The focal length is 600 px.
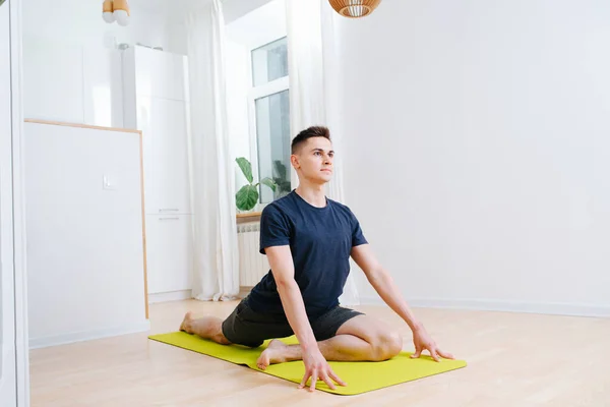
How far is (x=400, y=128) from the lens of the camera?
4.51 metres

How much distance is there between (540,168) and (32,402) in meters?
3.07

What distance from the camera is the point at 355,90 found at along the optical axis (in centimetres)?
482

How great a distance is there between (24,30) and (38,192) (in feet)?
9.62

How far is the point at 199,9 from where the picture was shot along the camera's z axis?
19.5ft

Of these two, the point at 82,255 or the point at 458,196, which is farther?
the point at 458,196

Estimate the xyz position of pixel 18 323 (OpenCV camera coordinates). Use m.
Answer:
(-0.71, 0.30, 1.48)

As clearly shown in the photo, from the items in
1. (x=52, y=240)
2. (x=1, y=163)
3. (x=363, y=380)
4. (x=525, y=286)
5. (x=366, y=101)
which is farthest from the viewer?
(x=366, y=101)

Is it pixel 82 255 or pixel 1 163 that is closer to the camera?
pixel 1 163

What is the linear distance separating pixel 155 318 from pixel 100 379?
1913 millimetres

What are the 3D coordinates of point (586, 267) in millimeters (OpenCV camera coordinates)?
(1652, 373, 3520)

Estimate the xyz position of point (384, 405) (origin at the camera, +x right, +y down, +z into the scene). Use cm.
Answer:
(23, 59, 176)

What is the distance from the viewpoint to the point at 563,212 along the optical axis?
142 inches

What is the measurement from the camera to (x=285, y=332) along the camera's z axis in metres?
2.53

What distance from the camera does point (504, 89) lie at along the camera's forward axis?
154 inches

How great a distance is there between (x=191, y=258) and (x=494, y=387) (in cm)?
431

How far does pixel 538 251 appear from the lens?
3.73 m

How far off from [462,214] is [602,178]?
950 mm

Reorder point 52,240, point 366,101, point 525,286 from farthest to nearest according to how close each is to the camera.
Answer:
point 366,101 > point 525,286 > point 52,240

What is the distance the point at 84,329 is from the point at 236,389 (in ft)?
5.26

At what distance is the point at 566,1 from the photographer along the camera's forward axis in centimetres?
363

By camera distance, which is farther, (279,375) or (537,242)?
(537,242)

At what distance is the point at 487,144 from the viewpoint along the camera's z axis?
13.1ft
